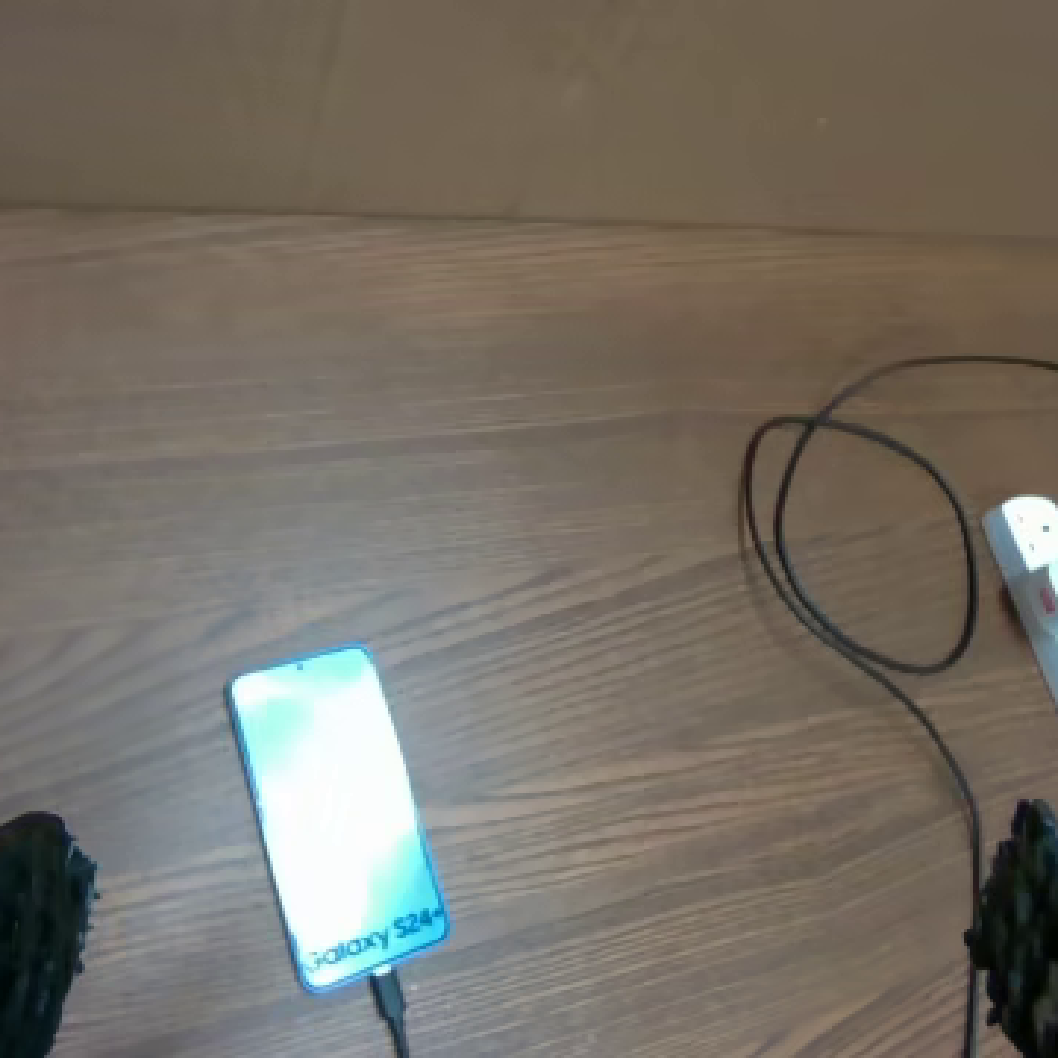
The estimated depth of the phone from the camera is 48.0 cm.
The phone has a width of 7.6 cm.
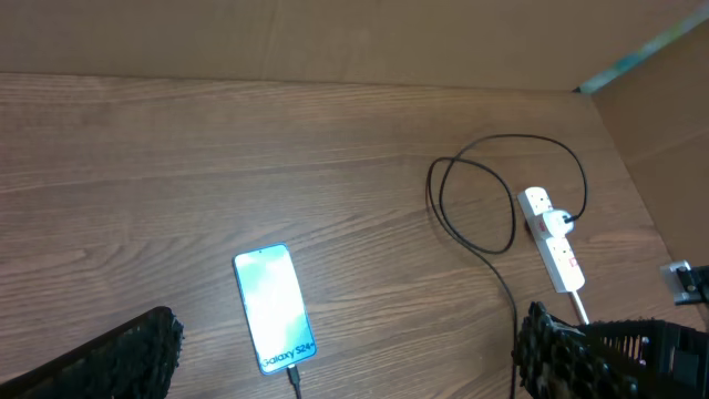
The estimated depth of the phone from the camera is 48.0 cm.
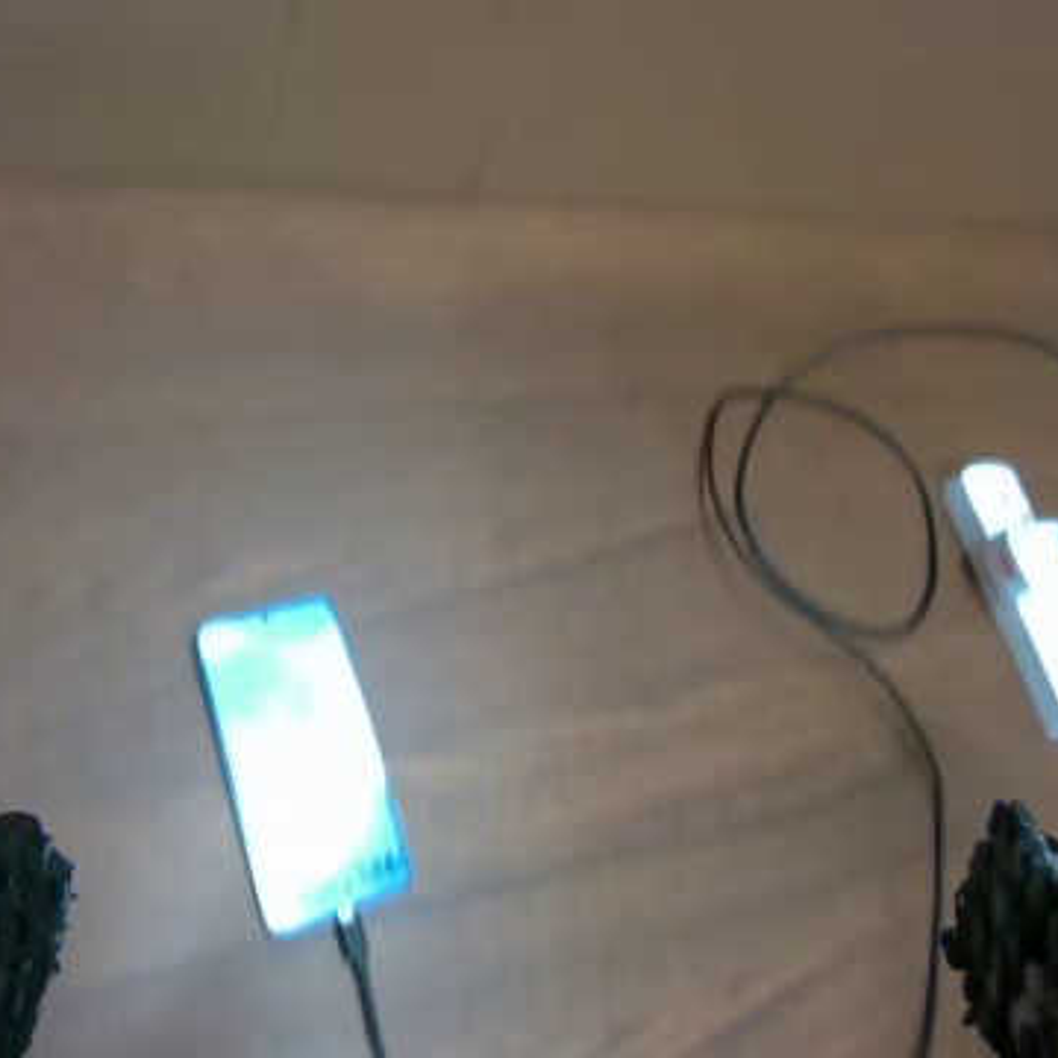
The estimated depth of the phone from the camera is 48.5 cm.
